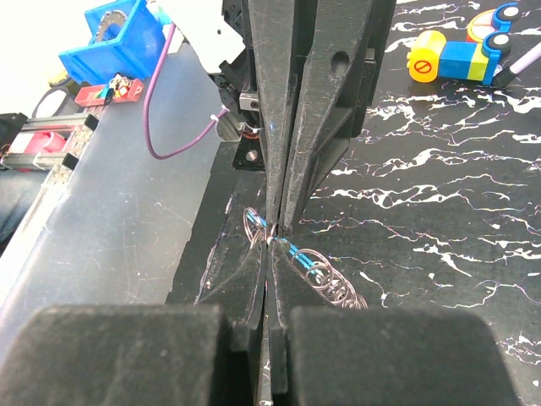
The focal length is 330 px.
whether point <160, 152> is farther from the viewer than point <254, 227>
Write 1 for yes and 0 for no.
1
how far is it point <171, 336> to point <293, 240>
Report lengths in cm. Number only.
43.0
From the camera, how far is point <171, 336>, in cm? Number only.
3.1
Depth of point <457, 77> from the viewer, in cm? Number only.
45.2
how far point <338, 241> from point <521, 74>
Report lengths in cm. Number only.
33.0
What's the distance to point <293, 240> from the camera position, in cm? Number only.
45.8
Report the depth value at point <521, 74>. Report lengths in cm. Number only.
43.6
